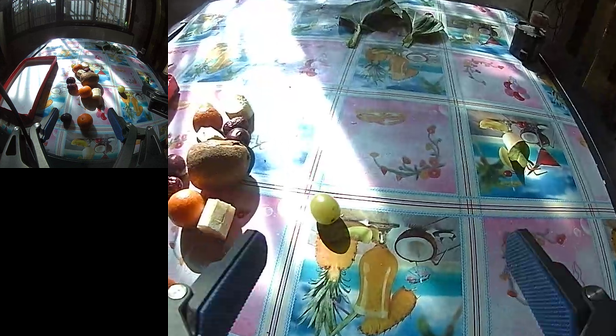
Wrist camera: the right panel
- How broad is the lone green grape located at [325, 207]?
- 23 millimeters.
